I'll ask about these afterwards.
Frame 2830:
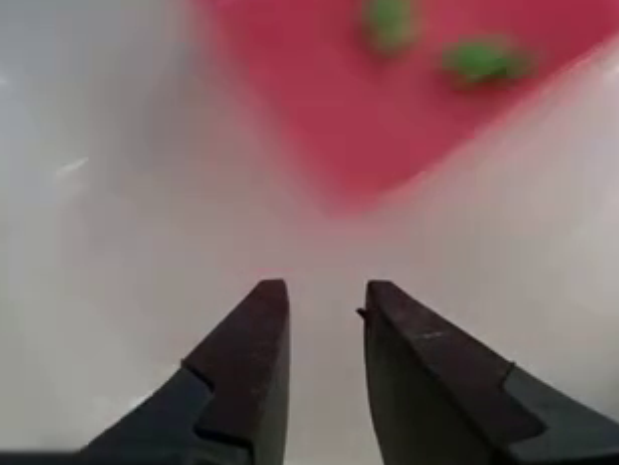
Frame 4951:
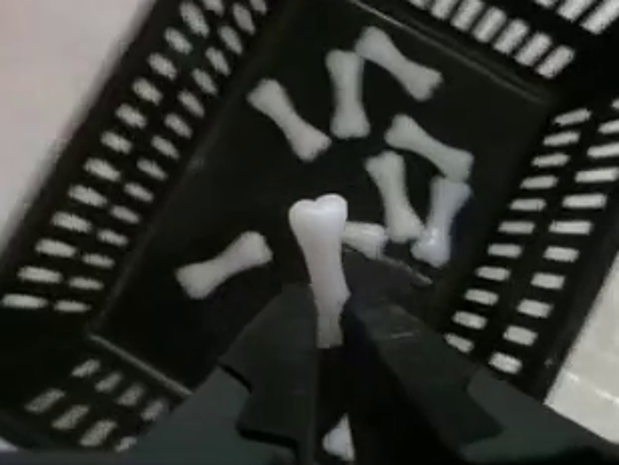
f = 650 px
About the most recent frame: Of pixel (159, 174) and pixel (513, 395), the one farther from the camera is pixel (159, 174).
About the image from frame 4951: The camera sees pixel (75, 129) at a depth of 13 cm.
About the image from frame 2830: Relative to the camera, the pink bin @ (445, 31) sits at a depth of 28 cm.
